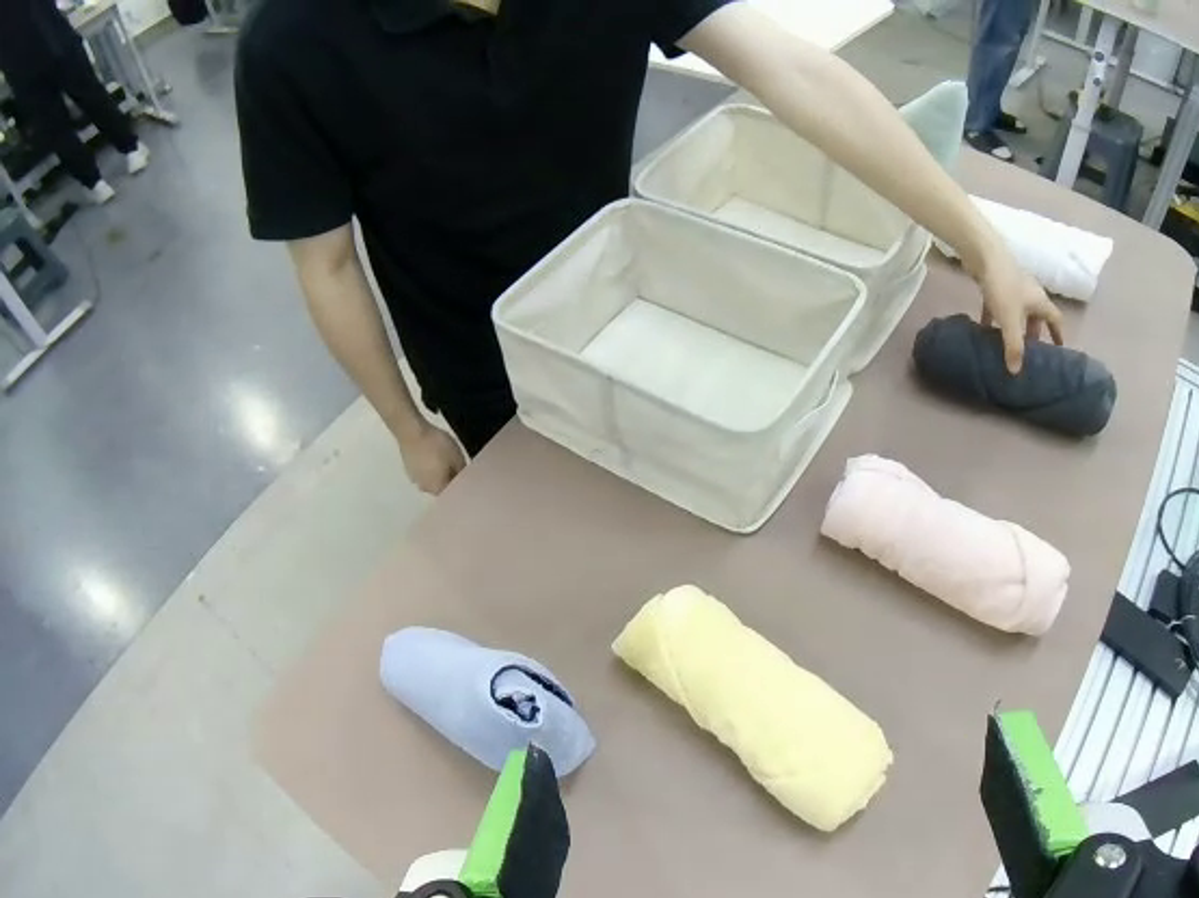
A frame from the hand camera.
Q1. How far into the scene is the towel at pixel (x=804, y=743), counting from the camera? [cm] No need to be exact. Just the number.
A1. 53

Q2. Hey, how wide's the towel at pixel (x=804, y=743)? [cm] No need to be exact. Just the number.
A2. 8

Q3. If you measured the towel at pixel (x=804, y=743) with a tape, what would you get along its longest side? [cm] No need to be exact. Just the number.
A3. 22

